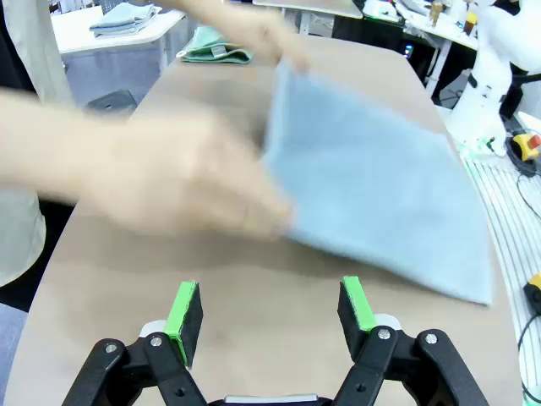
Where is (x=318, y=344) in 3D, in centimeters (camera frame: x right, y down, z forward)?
(4.8, 13.4, 28.1)

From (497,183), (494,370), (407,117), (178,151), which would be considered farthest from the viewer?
(497,183)

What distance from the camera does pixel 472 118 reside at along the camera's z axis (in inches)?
26.46

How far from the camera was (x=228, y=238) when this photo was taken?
35.1cm

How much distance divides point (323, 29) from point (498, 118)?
6.615 ft

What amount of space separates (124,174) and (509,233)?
75.8cm

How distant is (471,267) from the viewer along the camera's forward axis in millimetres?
332

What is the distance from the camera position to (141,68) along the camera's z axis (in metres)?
2.417

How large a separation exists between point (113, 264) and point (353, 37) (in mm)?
1835

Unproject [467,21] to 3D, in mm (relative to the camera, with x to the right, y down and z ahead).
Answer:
(1385, -1307, 1521)

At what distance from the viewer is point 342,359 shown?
271 millimetres

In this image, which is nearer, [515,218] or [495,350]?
[495,350]

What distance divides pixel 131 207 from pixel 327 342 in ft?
0.733

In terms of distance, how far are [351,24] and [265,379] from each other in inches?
74.23

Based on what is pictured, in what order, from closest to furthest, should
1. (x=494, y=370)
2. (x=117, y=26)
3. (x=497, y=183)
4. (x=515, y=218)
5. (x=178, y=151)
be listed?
1. (x=178, y=151)
2. (x=494, y=370)
3. (x=515, y=218)
4. (x=497, y=183)
5. (x=117, y=26)

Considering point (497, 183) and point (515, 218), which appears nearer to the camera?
point (515, 218)

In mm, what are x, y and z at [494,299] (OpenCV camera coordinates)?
(295, 117, 311)

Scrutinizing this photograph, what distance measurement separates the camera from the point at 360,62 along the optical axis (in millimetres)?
687

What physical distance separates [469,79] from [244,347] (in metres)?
0.818

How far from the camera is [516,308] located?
0.444m

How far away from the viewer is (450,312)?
30.2 centimetres

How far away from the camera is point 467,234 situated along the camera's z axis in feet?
1.173

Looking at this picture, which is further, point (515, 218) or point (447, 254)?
point (515, 218)
